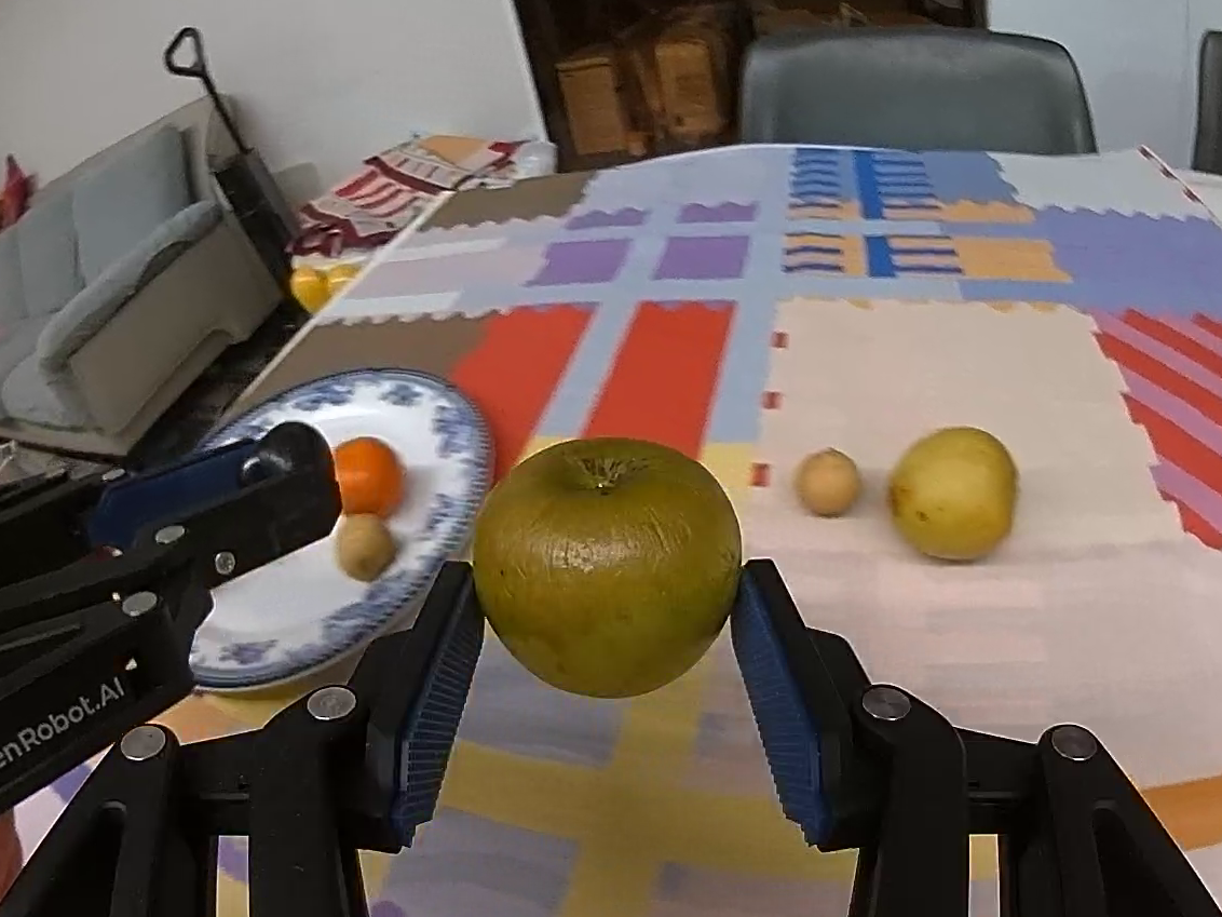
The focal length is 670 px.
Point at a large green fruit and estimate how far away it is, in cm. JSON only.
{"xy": [606, 552], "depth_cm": 10.3}
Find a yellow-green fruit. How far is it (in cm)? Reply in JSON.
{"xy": [953, 484], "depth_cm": 20.3}
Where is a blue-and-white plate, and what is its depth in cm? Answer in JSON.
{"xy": [287, 616], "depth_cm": 25.9}
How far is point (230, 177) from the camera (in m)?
1.614
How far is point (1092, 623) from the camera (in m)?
0.183
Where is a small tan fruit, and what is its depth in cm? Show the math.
Pixel: (827, 480)
Opposite edges: (827, 448), (827, 516)
Size in pixels = 516 - 448 = 68 px
Physical size ≈ 2.6 cm
Depth = focal length · physical size / size in pixels = 670 · 2.6 / 68 = 25.6 cm
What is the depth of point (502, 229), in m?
0.558
